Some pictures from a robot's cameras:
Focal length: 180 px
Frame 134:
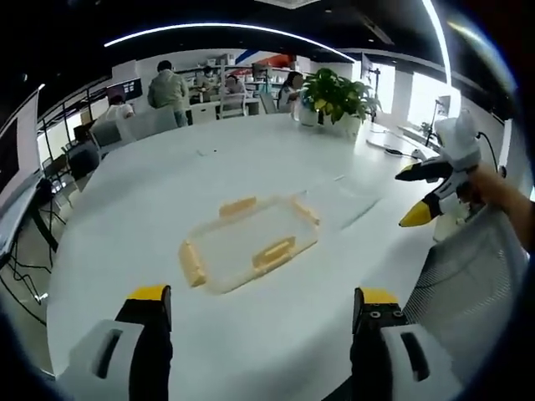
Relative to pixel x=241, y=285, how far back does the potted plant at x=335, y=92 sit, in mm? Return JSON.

{"value_mm": 413}

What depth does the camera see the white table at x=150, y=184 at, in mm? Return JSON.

{"value_mm": 369}

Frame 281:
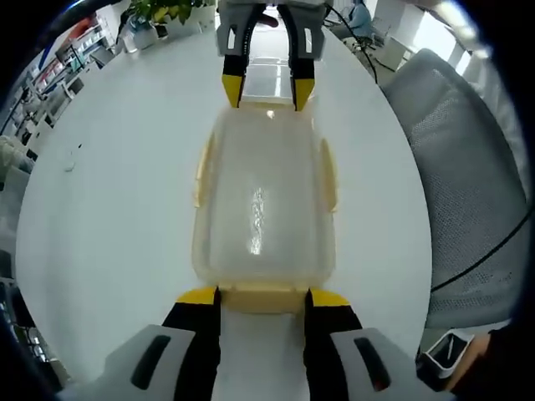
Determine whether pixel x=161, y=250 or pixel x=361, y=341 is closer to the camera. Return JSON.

{"value": "pixel x=361, y=341"}

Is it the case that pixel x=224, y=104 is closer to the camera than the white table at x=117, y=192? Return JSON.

{"value": false}

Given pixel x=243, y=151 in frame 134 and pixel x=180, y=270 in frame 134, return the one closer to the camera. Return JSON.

{"value": "pixel x=180, y=270 in frame 134"}

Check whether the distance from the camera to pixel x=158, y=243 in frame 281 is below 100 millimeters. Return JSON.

{"value": false}

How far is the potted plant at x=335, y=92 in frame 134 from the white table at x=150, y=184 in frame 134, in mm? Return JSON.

{"value_mm": 758}

